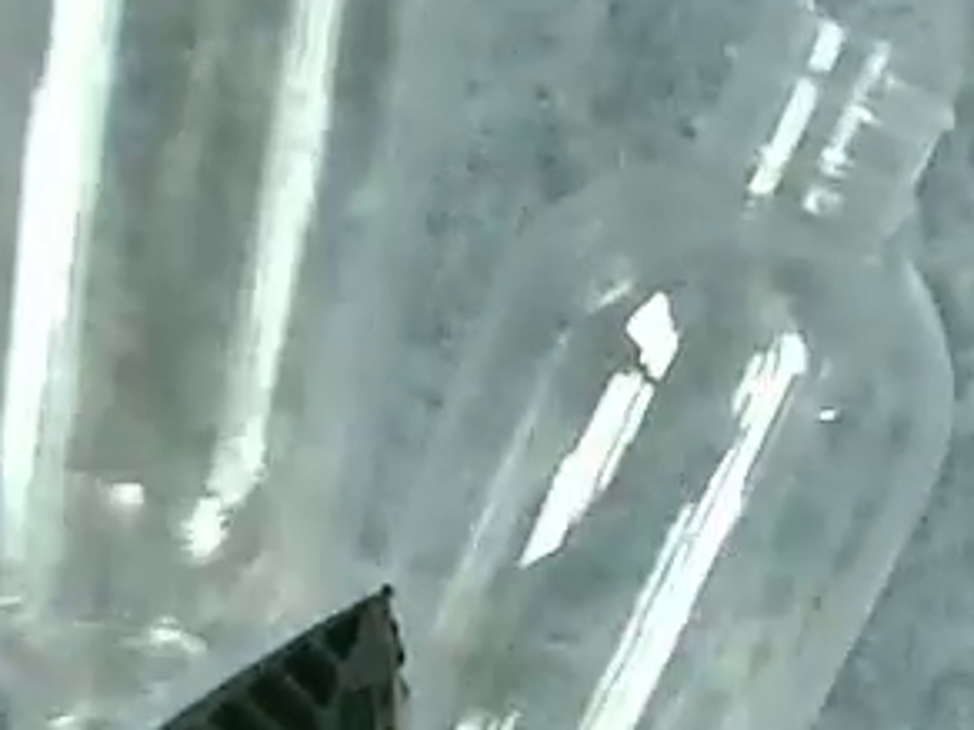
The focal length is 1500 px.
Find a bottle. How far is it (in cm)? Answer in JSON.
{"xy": [692, 438], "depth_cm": 15.4}
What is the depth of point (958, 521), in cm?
15.3
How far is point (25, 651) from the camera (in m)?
0.175
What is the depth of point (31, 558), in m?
0.171
